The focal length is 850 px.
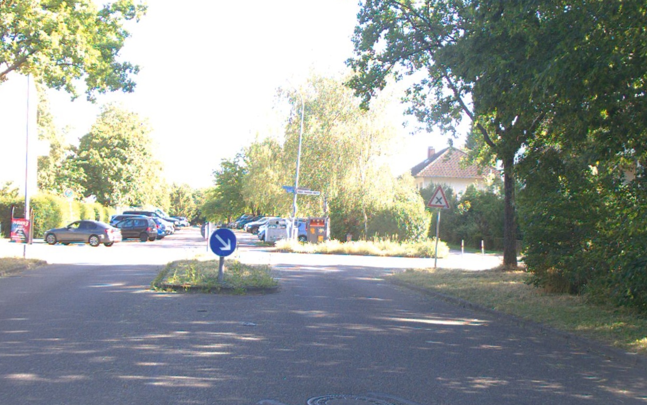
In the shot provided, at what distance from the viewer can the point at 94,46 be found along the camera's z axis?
24490 mm

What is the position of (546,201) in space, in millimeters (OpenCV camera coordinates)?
(4736, -16, 18213)

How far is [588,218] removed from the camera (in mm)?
16091

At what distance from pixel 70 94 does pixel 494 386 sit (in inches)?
881

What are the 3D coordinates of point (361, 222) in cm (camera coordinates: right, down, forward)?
(236, 117, 5326)

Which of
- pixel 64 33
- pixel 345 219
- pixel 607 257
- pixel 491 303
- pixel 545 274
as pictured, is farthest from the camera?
pixel 345 219

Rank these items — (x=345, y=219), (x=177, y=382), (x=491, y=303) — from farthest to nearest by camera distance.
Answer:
(x=345, y=219) > (x=491, y=303) > (x=177, y=382)

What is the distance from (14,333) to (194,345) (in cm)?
287

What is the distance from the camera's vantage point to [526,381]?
8749 millimetres

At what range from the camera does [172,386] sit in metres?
7.80

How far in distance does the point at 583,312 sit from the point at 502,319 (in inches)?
54.4

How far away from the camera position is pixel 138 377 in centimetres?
819

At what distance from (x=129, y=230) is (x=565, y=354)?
40149 millimetres

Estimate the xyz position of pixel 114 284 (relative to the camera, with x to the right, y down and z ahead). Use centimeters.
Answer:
(-485, 182, 1950)

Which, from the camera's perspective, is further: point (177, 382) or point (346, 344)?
point (346, 344)

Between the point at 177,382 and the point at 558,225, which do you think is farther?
the point at 558,225

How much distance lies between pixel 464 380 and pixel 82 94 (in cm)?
2171

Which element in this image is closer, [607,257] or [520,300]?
[607,257]

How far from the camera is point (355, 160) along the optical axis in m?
50.7

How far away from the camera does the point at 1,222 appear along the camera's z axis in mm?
56632

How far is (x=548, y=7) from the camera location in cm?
1166

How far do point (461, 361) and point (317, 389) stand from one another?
2611mm

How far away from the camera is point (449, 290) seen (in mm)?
19598
